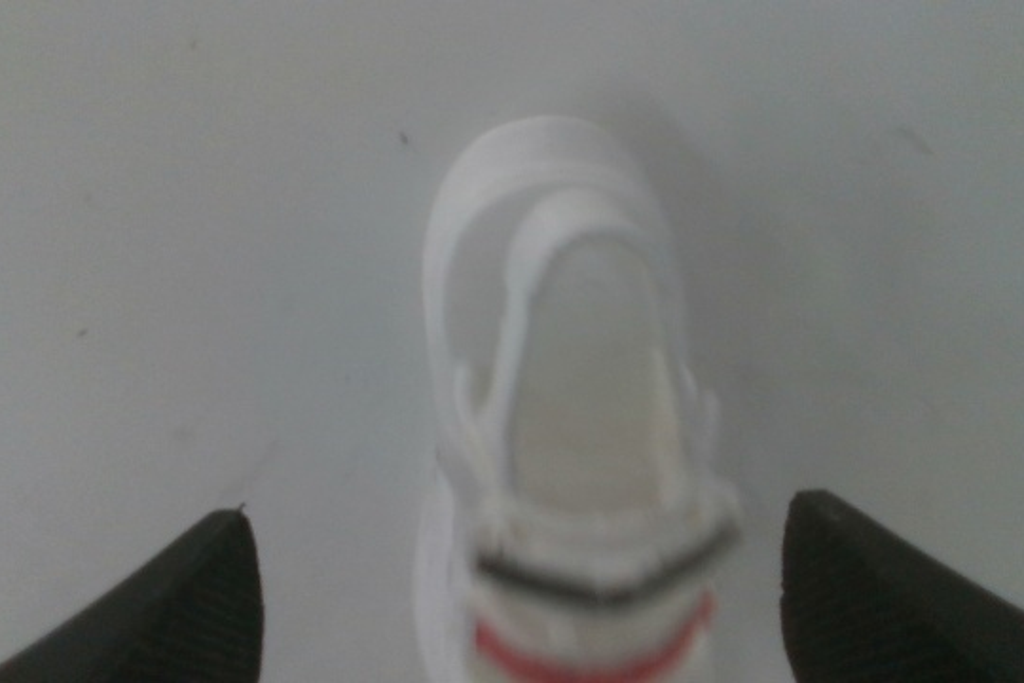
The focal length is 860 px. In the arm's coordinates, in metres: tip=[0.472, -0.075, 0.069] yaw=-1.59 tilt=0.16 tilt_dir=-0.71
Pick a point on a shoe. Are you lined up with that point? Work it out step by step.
Shoe: at (575, 380)
Spot straight below the gripper: (492, 418)
Error right in the image: about 0.017 m
Error up in the image: about 0.007 m
Image right, in the arm's axes = (cos(yaw), sin(yaw)) = (cos(-1.59), sin(-1.59)) = (-0.019, -1.000)
Image up, in the arm's axes = (-sin(yaw), cos(yaw)) = (1.000, -0.019)
Move = error right * image right + error up * image up = 0.017 * (-0.019, -1.000) + 0.007 * (1.000, -0.019) = (0.007, -0.017) m
Goal = tip + move = (0.472, -0.075) + (0.007, -0.017) = (0.479, -0.092) m
Distance to move = sqrt(0.007^2 + (-0.017)^2) = 0.018 m
Lined up (within 0.02 m)? 0.018 < 0.02, so yes
